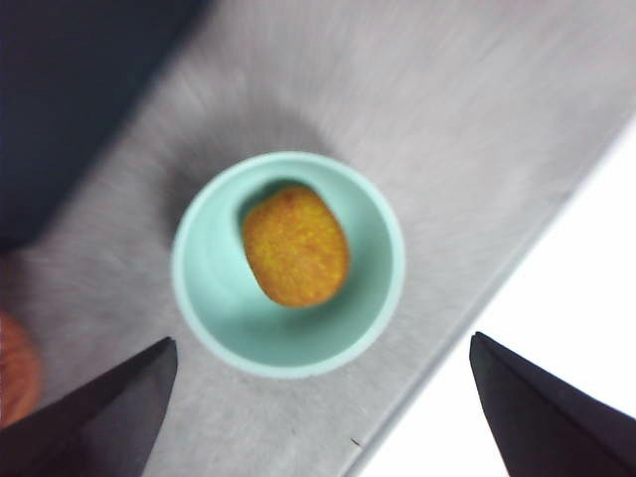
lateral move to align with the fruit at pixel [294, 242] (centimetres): left 1.8
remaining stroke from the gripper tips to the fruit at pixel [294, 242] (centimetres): 12.9
